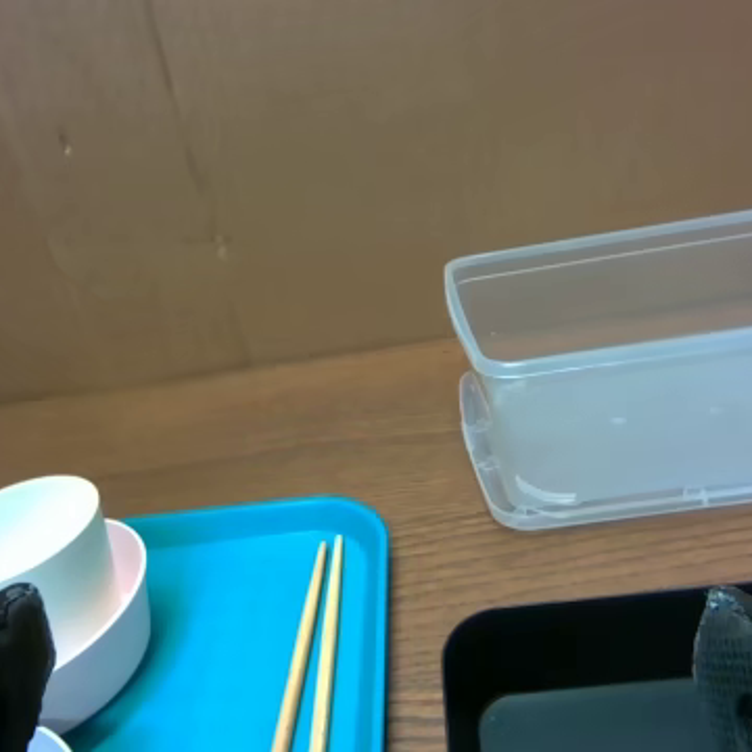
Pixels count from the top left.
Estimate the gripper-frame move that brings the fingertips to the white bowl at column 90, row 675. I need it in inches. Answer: Left: 5 inches, down: 7 inches and forward: 6 inches
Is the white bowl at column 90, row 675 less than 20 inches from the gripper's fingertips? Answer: Yes
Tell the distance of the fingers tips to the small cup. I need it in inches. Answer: ~10 inches
